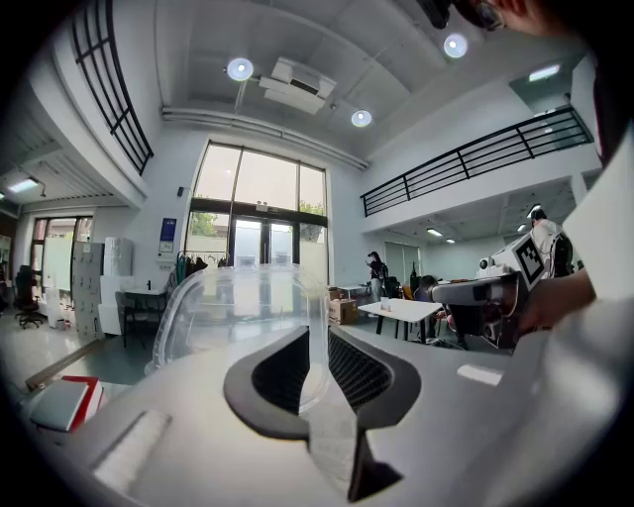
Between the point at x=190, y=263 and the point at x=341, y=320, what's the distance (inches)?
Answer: 125.1
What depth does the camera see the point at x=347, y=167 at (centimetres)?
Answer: 470.8
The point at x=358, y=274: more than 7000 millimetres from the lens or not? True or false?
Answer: false
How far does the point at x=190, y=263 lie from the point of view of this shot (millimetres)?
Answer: 2159
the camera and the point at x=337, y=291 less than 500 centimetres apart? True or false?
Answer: true
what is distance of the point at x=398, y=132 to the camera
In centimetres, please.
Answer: 339.8
